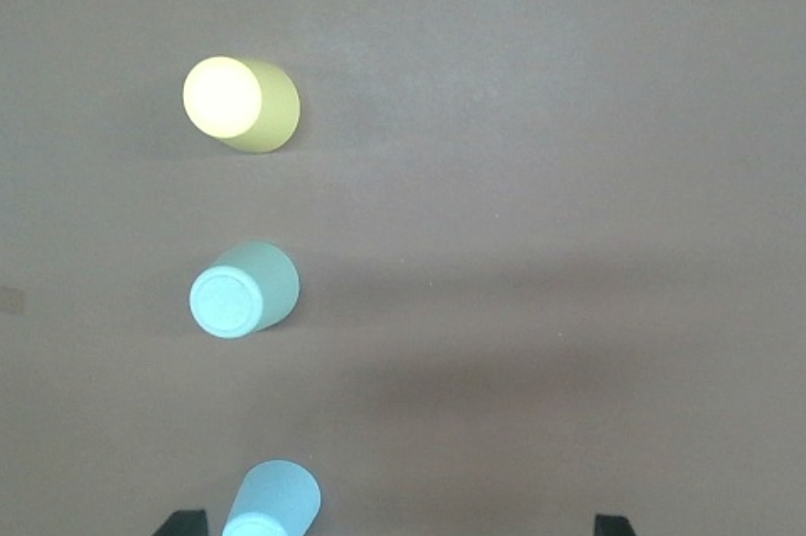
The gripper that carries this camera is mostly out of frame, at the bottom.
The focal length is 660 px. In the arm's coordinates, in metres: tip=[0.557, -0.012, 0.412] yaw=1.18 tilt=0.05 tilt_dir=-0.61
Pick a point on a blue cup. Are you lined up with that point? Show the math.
Blue cup: at (250, 289)
Spot straight below the gripper: (439, 283)
Offset right in the image: about -0.142 m
Offset up in the image: about 0.009 m
Image right, in the arm's axes = (cos(yaw), sin(yaw)) = (cos(1.18), sin(1.18)) = (0.381, 0.925)
Image up, in the arm's axes = (-sin(yaw), cos(yaw)) = (-0.925, 0.381)
Move = offset right * image right + offset up * image up = -0.142 * (0.381, 0.925) + 0.009 * (-0.925, 0.381) = (-0.062, -0.128) m
Goal = tip + move = (0.557, -0.012) + (-0.062, -0.128) = (0.495, -0.140) m
Distance to move = sqrt((-0.062)^2 + (-0.128)^2) = 0.142 m
Lined up (within 0.02 m)? 0.142 >= 0.02, so no
